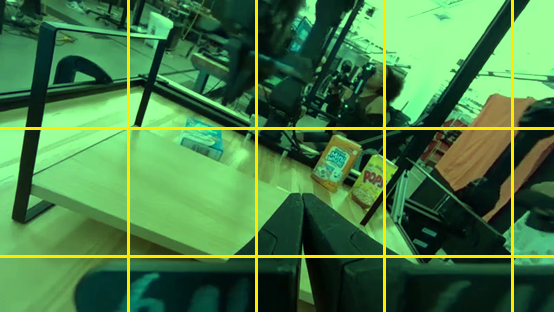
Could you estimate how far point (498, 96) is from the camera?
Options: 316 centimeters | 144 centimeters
316 centimeters
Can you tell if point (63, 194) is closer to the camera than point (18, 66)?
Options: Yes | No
Yes
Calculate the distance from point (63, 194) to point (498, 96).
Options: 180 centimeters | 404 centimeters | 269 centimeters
404 centimeters
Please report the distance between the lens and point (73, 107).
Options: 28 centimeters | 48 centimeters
48 centimeters
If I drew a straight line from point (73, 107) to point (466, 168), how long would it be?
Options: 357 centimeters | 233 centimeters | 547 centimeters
357 centimeters
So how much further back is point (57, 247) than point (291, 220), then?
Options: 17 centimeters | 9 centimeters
17 centimeters
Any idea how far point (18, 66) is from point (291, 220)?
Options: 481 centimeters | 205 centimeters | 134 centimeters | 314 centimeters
314 centimeters
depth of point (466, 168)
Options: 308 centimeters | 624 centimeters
308 centimeters
